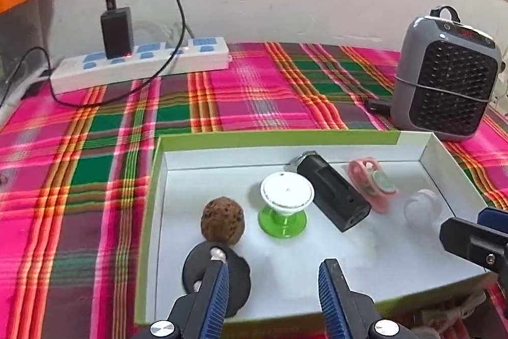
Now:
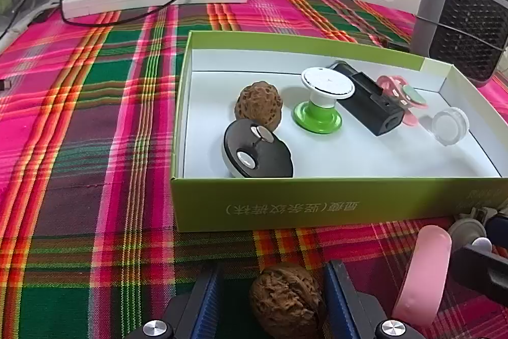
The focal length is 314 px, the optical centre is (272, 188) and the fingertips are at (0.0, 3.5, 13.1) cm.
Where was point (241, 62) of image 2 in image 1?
[212, 160]
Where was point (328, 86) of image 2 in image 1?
[286, 198]
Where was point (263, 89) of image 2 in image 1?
[222, 209]
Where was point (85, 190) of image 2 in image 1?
[78, 302]
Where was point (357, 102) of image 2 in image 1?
[324, 197]
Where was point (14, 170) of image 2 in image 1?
[18, 276]
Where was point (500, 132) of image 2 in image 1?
[476, 207]
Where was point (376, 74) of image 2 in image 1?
[347, 159]
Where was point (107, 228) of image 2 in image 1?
out of view
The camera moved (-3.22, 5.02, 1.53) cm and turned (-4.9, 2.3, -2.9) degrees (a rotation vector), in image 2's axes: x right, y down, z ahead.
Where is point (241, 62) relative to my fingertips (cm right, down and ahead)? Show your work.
Same point in image 1: (212, 160)
Lens distortion: too large to triangulate
Estimated depth ≈ 22.4 cm
Right of the camera ≈ -2.4 cm
Down from the camera ≈ -9.6 cm
Offset = (right, down, depth) − fingertips = (-2.4, -9.6, 22.4) − (0.0, 3.5, 13.1) = (-2.4, -13.1, 9.3) cm
Between the fingers? no
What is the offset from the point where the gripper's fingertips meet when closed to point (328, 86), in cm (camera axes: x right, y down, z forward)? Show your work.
Same point in image 1: (286, 198)
Lens distortion: small
Without the rotation = (286, 198) rotated by (4.9, -2.3, 2.9) degrees = (274, 172)
Shift in y = 172 − 86 = 86 px
Pixels from centre = 172 − 188 = -16 px
Depth = (focal length × move down − pixels from centre × move ahead) ÷ shift = (314 × 5.02 − (-16) × 1.53) ÷ 86 = (1576.28 − (-24.48)) ÷ 86 = 1600.76 ÷ 86 = 18.6 cm
Right of the camera ≈ 3.5 cm
Down from the camera ≈ -6.4 cm
Offset = (right, down, depth) − fingertips = (3.5, -6.4, 18.6) − (0.0, 3.5, 13.1) = (3.5, -9.9, 5.5) cm
Between the fingers? no
